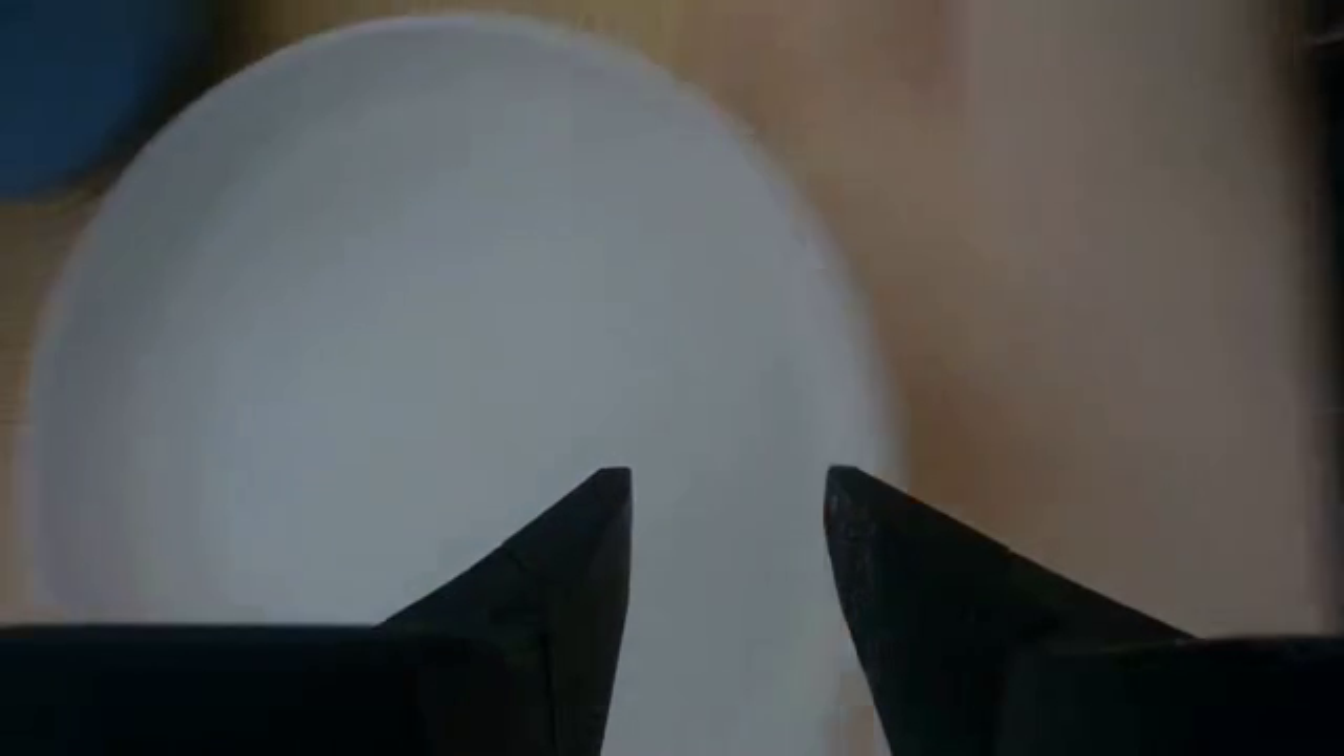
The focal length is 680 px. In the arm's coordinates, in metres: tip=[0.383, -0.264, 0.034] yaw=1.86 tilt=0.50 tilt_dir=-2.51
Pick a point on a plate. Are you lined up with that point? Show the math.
Plate: at (423, 313)
Where the gripper would land: (754, 493)
Offset right in the picture: about -0.077 m
Offset up in the picture: about 0.042 m
Picture right, in the arm's axes = (cos(yaw), sin(yaw)) = (cos(1.86), sin(1.86)) = (-0.285, 0.958)
Picture up, in the arm's axes = (-sin(yaw), cos(yaw)) = (-0.958, -0.285)
Move = offset right * picture right + offset up * picture up = -0.077 * (-0.285, 0.958) + 0.042 * (-0.958, -0.285) = (-0.018, -0.086) m
New position = tip + move = (0.383, -0.264) + (-0.018, -0.086) = (0.365, -0.350) m
Distance to move = sqrt((-0.018)^2 + (-0.086)^2) = 0.088 m
Lined up (within 0.02 m)? 0.088 >= 0.02, so no
